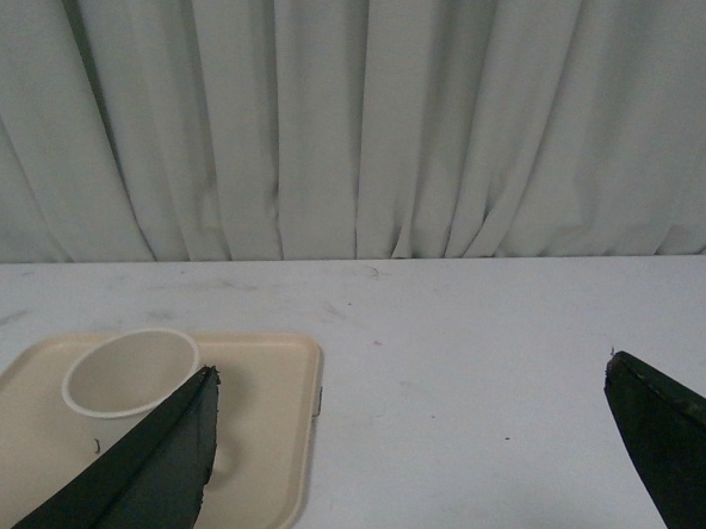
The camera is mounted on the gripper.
Query: Which one is closer to the lens, the plate located at <271, 423> or pixel <567, 290>, in this image? Reply in plain English.
Result: The plate located at <271, 423> sits closer.
Query: What is the true 3D distance from the plate located at <271, 423> to the mug located at <131, 371>? Reply in plain English.
Result: It's about 12.6 centimeters.
Query: Work out how far pixel <650, 425> is from the camera's viewpoint. Reply in plain English.
Result: 8.6 centimeters, roughly.
Query: Which is nearer to us in this shot, pixel <417, 51> or the mug located at <131, 371>? Reply in plain English.
Result: It looks like the mug located at <131, 371> is nearer.
Query: Do you think pixel <656, 439> or pixel <249, 248> is closer to the camera? Reply in plain English.
Result: That would be pixel <656, 439>.
